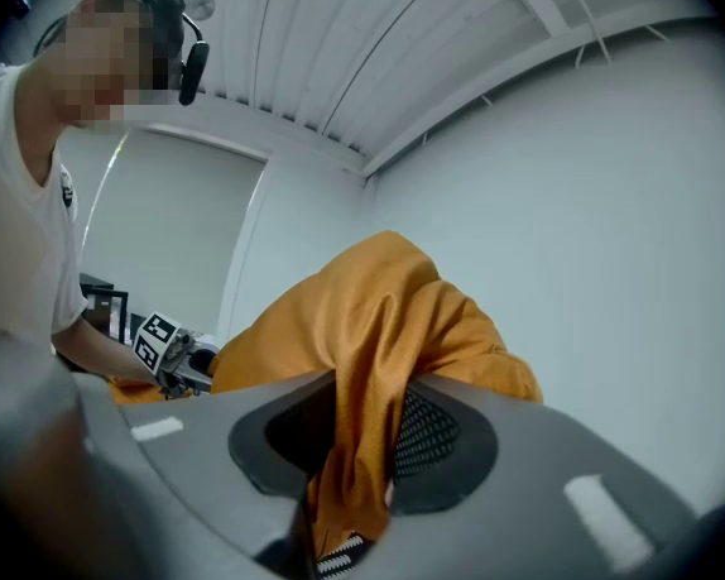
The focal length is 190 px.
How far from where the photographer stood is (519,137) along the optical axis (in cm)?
61.6

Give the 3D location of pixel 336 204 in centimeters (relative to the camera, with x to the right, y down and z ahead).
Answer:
(-27.1, -87.5, 182.2)

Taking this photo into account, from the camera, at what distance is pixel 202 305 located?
1.520 meters

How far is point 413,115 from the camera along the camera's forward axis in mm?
1135

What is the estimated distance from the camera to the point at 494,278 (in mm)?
740

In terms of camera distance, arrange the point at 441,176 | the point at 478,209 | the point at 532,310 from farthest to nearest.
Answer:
the point at 441,176 → the point at 478,209 → the point at 532,310

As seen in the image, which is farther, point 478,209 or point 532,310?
point 478,209

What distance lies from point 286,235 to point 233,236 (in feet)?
1.751

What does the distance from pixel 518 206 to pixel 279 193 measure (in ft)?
5.995

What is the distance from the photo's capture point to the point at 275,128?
1365 millimetres

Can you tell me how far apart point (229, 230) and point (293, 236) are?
64.4cm

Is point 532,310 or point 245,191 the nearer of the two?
point 532,310

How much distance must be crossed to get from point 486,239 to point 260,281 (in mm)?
1719

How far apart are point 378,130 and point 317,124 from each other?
60.1cm

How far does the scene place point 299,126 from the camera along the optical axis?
1.456m

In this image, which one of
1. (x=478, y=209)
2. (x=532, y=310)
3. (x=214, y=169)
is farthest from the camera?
(x=214, y=169)

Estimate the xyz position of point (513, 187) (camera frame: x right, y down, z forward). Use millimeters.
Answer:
(715, -476, 676)

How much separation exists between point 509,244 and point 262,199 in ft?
6.200

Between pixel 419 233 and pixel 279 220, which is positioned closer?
pixel 419 233

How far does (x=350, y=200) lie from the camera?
1.880 m

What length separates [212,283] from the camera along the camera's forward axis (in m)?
1.546

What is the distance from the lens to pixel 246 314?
156.9cm

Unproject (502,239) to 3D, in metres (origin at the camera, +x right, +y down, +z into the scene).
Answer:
(0.635, -0.222, 0.724)
